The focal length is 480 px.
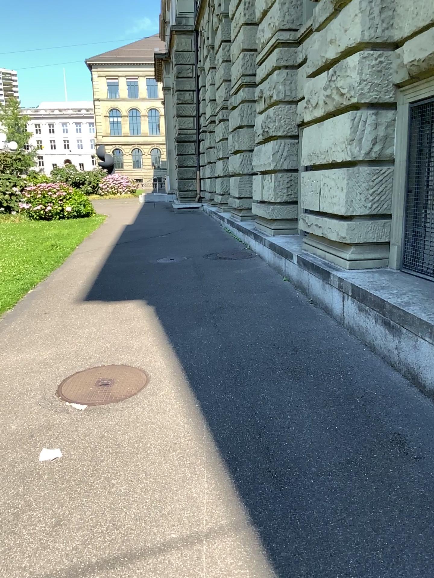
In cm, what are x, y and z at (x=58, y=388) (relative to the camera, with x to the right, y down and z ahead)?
(-114, 76, 348)

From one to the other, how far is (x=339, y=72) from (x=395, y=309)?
2.48 meters

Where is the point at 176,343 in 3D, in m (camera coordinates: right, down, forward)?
(-0.36, 0.55, 4.35)

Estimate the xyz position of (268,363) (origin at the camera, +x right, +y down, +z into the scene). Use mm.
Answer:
(415, 635, 3779)

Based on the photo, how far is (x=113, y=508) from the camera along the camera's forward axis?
2240 millimetres

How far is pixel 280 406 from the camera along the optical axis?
3088mm

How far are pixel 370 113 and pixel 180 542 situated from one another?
3977 millimetres

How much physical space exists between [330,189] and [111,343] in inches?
105

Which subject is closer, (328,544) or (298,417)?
(328,544)

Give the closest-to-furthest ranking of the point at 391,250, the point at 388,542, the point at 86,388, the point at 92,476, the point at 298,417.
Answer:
1. the point at 388,542
2. the point at 92,476
3. the point at 298,417
4. the point at 86,388
5. the point at 391,250

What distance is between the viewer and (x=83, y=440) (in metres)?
2.81

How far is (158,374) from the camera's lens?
369 centimetres

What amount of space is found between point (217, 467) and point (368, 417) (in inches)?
39.2

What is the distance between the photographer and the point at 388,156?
4504 mm

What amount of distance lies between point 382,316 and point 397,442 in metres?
1.31

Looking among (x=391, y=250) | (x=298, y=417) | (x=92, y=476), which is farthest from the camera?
(x=391, y=250)

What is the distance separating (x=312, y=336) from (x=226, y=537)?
8.18 ft

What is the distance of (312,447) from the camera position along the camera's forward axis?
262cm

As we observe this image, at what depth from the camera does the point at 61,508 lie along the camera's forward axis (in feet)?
7.40

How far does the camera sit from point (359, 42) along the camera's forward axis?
4469mm

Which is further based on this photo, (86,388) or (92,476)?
(86,388)

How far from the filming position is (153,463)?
2.57 metres

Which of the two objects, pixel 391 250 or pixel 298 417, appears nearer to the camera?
pixel 298 417
